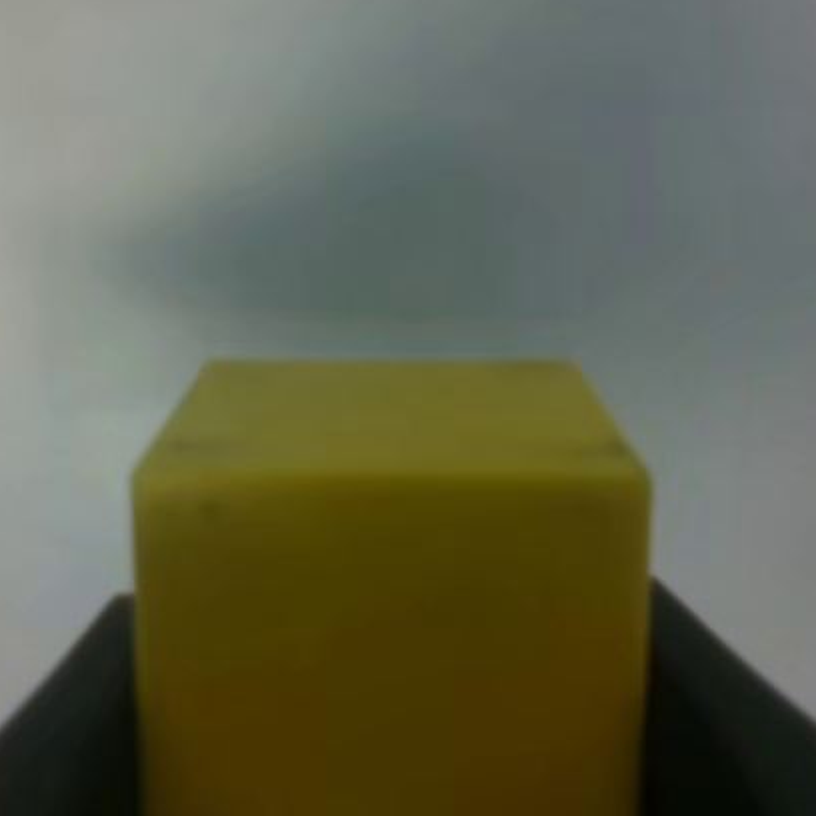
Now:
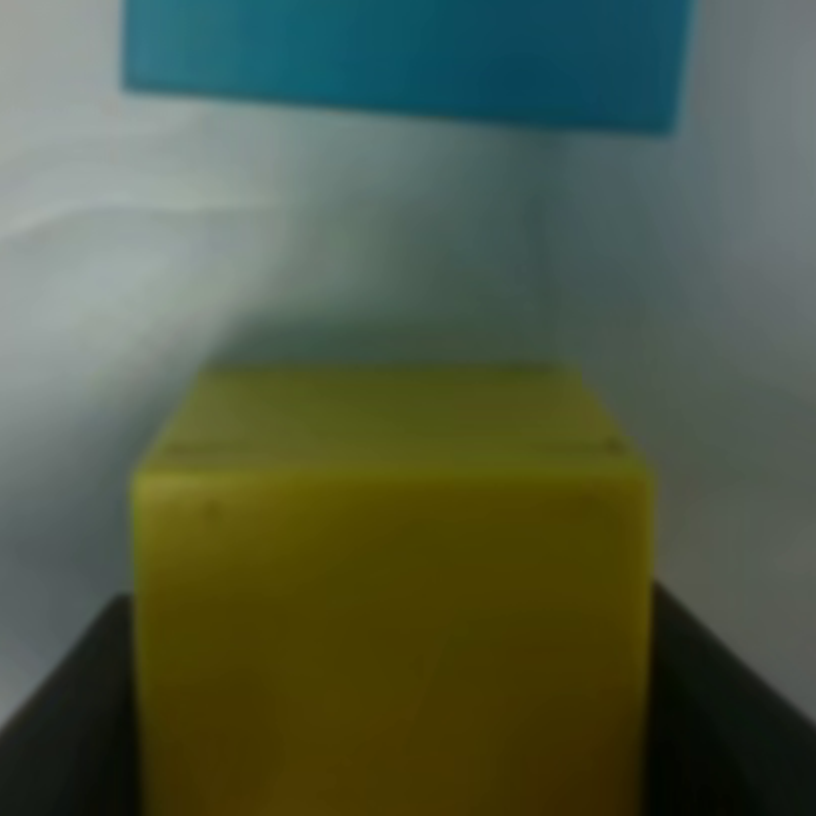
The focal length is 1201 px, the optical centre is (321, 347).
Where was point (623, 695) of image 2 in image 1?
moved
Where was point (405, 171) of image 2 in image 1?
out of view
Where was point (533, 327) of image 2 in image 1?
out of view
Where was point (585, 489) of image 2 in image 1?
moved
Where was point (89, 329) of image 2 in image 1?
out of view
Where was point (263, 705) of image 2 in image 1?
out of view
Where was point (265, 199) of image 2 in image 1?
out of view
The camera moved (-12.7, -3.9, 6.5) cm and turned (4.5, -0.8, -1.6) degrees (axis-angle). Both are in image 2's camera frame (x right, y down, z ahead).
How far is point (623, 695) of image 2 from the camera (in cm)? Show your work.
Match in image 1: it moved, so can't triangulate
Estimated depth: about 10.4 cm
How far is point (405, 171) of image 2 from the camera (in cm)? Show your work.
Match in image 1: out of view, so can't triangulate
Estimated depth: about 13.1 cm
